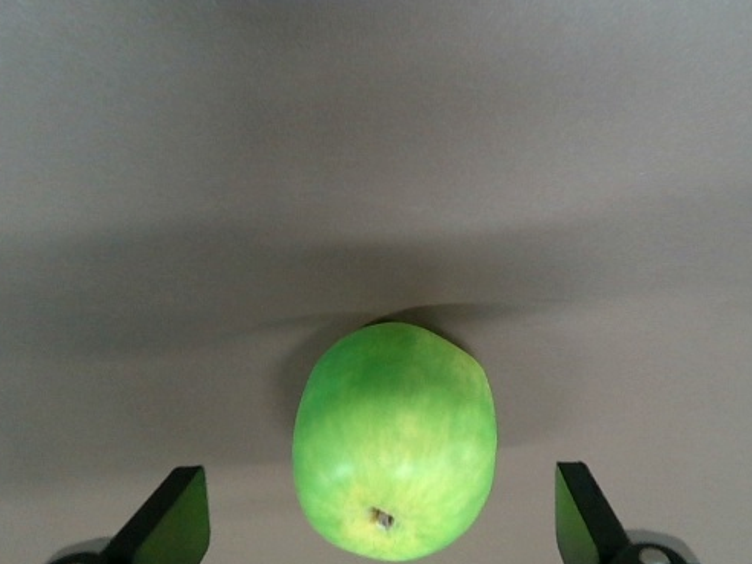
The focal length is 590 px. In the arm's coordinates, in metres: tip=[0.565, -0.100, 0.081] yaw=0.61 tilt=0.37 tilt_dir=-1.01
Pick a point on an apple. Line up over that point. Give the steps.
Apple: at (395, 459)
Where the gripper would land: (390, 365)
Error right in the picture ≈ 0.001 m
Error up in the picture ≈ -0.019 m
Picture right, in the arm's axes = (cos(yaw), sin(yaw)) = (cos(0.61), sin(0.61)) = (0.820, 0.573)
Picture up, in the arm's axes = (-sin(yaw), cos(yaw)) = (-0.573, 0.820)
Move = error right × picture right + error up × picture up = 0.001 × (0.820, 0.573) + (-0.019) × (-0.573, 0.820) = (0.012, -0.015) m
Goal = tip + move = (0.565, -0.100) + (0.012, -0.015) = (0.577, -0.115) m
Length of the move = √(0.012² + (-0.015)²) = 0.019 m
Lined up before moving (within 0.02 m)? 0.019 < 0.02, so yes
